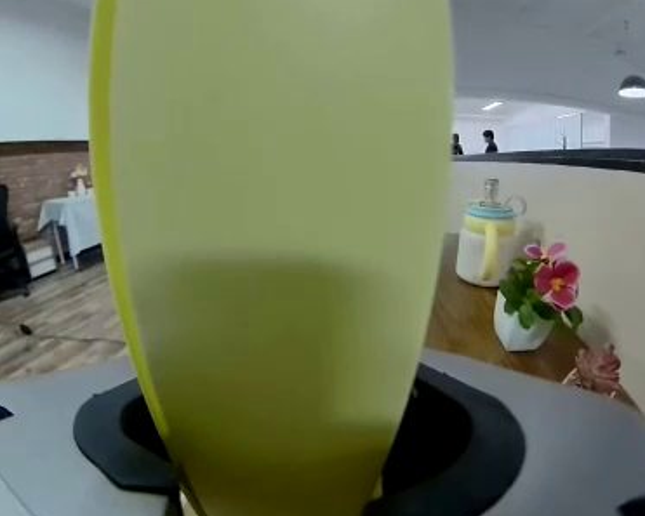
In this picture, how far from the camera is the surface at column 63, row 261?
~85 inches.

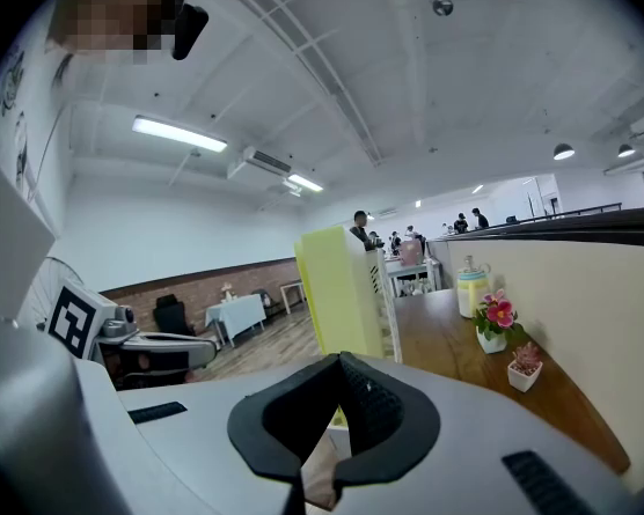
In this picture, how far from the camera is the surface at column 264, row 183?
~128 inches.

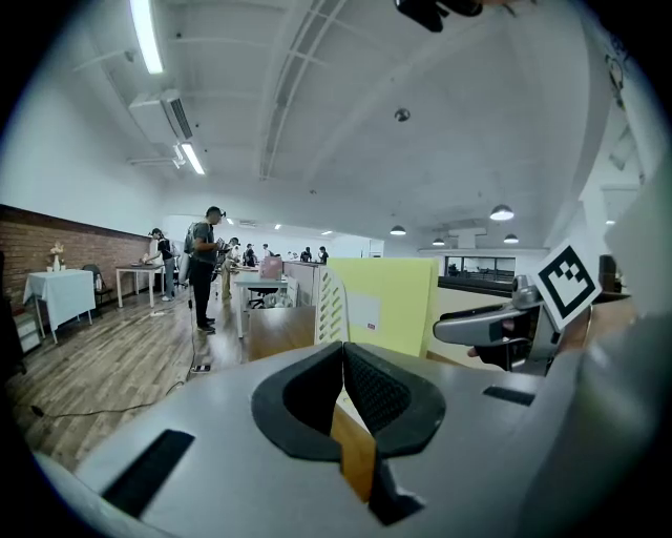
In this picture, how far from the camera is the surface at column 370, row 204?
~206 inches.

